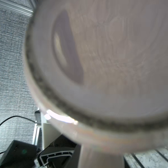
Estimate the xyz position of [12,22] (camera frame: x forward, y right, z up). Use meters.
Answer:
(0.609, -0.413, 0.339)

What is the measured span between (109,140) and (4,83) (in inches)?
29.46

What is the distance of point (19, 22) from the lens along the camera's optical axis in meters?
0.61

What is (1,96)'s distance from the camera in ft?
2.15

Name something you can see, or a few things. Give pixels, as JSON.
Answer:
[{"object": "pink mug", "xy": [126, 65]}]

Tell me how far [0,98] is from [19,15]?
0.48 metres

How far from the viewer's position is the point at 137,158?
301 millimetres

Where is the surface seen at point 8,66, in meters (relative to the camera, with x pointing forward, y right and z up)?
(0.638, -0.450, 0.103)

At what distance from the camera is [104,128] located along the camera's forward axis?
0.349 feet

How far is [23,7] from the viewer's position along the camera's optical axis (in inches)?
23.05

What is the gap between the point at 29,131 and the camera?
2.341 feet

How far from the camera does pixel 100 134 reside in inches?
3.50

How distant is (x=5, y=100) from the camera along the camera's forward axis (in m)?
0.66

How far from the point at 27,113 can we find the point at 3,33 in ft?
1.55
